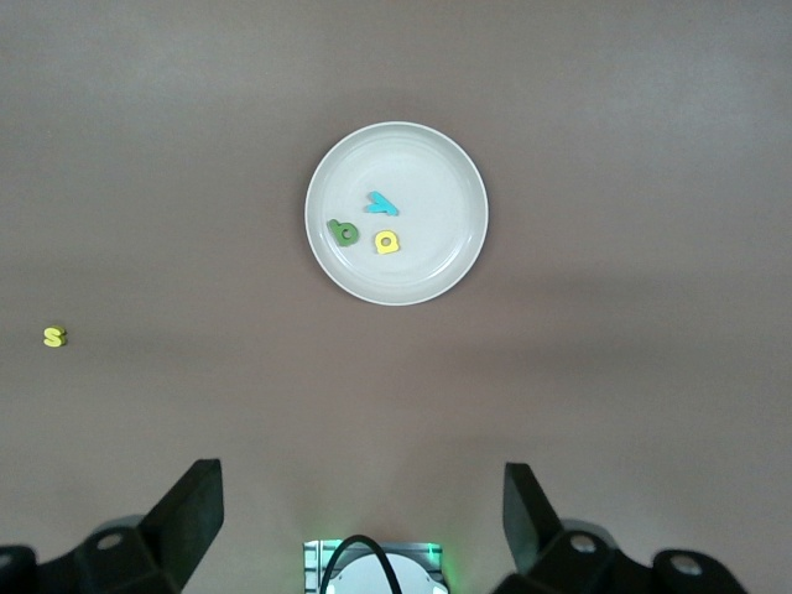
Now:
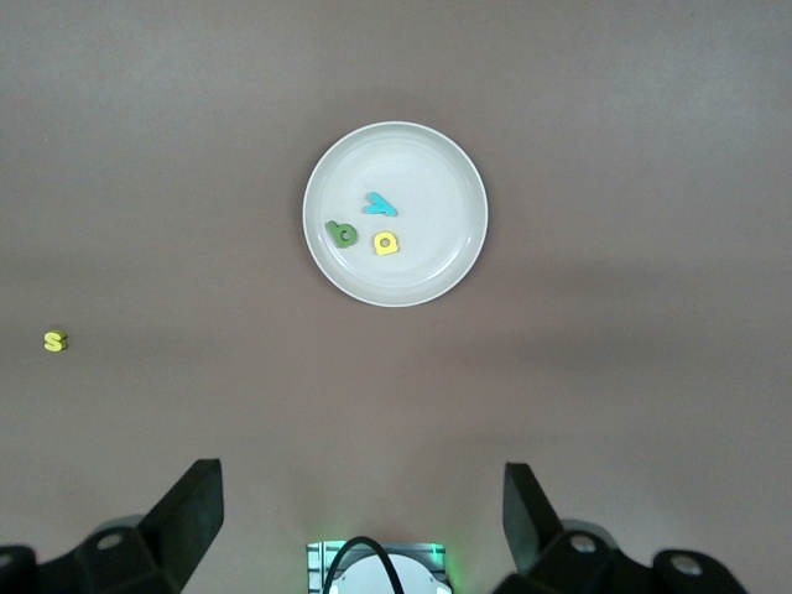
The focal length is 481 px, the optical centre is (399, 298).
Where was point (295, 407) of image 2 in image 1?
[294, 405]
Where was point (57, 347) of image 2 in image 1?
[57, 342]
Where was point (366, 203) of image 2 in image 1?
[368, 202]
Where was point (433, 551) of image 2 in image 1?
[430, 551]
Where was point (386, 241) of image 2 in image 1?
[387, 240]
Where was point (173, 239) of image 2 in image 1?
[175, 236]
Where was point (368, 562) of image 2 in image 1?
[365, 561]
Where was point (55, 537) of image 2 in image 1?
[53, 537]
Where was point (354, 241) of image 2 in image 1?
[355, 240]
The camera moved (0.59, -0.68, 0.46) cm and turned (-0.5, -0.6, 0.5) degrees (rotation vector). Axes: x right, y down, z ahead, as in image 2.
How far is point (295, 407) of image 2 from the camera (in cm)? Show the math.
Same point in image 1: (294, 405)
Lens distortion: small
Corrected for the turn = (294, 405) rotated by (0.5, 0.6, -0.5) degrees = (300, 401)
Parallax in y = 401 - 407 = -6 px, too small to triangulate
Depth by eye ≈ 60.6 cm
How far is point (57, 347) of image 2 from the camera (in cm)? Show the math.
Same point in image 1: (57, 342)
Lens distortion: small
Corrected for the turn = (57, 342) rotated by (0.5, 0.6, -0.5) degrees = (65, 340)
Parallax in x = 65 - 57 = 8 px, too small to triangulate
Depth by eye ≈ 56.8 cm
